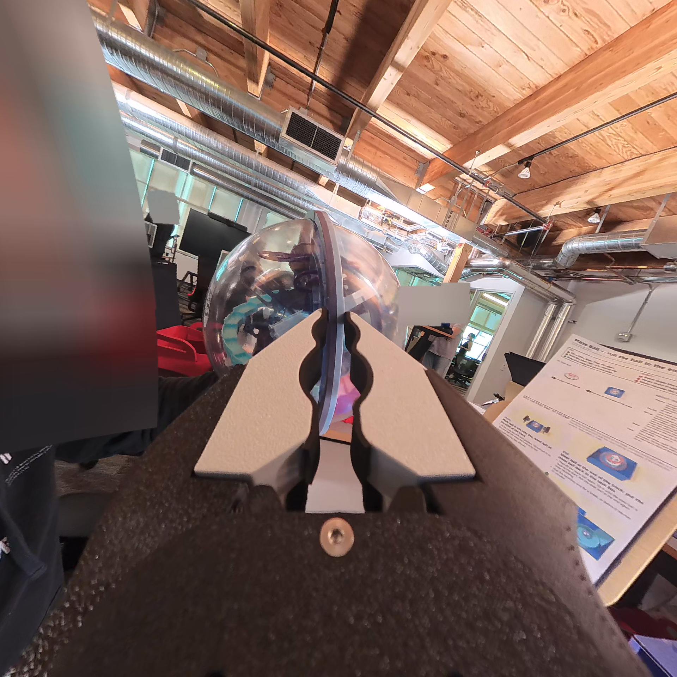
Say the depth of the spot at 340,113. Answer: 3.79 m
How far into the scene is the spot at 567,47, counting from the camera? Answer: 2.09 m
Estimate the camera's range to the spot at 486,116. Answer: 2.98 m
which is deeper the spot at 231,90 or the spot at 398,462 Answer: the spot at 231,90
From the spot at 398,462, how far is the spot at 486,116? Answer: 4.05 m
